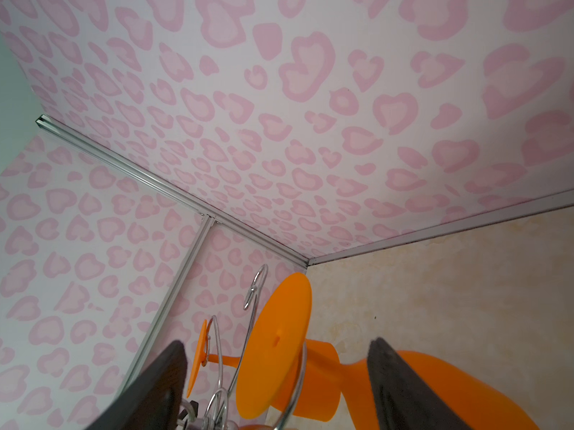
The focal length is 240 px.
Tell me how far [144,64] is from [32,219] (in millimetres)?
560

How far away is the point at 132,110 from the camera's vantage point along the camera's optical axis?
0.547m

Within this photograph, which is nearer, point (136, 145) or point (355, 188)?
point (355, 188)

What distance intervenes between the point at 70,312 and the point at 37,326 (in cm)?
7.1

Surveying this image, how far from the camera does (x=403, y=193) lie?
1.542ft

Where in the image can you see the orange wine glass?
[275,346]

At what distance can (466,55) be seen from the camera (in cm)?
26.9

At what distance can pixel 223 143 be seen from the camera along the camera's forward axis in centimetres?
53.4

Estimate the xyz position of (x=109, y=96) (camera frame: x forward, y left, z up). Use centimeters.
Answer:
(53.2, 40.7, 25.6)

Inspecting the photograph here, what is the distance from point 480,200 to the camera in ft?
1.381

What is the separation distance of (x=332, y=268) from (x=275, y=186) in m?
0.308

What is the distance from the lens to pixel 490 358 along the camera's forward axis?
32.6 cm

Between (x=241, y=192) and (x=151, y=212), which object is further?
(x=151, y=212)

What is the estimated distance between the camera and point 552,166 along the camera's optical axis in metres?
0.335

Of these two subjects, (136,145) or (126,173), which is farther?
(126,173)

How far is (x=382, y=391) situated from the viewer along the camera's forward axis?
8.3 cm

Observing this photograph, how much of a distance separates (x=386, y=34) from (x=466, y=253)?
13.34 inches

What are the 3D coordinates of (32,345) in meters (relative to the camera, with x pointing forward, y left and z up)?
(0.571, 0.647, -0.309)
